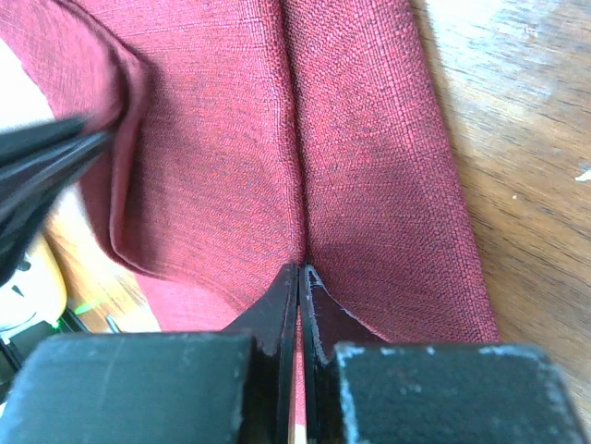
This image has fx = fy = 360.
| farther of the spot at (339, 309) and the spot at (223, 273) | the spot at (223, 273) |
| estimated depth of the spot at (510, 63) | 8.1 centimetres |
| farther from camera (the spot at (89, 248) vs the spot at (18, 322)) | the spot at (18, 322) |
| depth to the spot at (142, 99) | 16.1 centimetres |
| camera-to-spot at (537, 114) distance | 8.1 centimetres |
